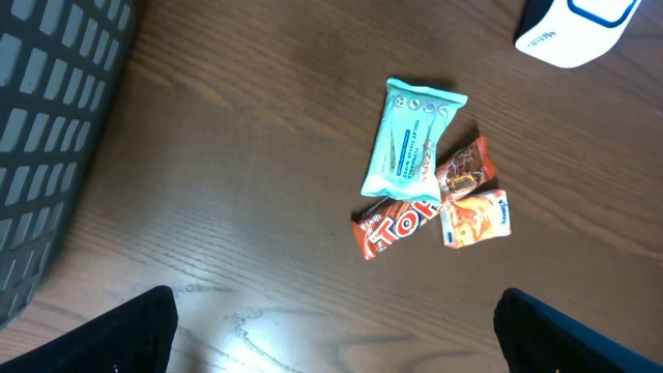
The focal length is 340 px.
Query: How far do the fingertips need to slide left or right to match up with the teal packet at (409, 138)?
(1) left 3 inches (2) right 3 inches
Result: 2
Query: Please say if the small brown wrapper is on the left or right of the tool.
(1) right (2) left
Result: 1
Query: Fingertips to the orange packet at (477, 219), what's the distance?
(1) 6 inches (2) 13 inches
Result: 2
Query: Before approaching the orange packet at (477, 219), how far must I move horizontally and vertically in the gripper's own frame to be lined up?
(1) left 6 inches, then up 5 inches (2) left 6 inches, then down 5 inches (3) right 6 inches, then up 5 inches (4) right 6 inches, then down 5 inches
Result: 4
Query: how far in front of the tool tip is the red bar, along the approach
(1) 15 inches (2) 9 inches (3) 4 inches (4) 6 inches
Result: 2
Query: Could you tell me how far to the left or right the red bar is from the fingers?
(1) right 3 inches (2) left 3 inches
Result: 1
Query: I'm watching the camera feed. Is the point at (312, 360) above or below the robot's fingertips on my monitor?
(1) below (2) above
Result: 1
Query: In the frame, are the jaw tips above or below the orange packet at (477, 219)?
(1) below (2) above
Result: 1
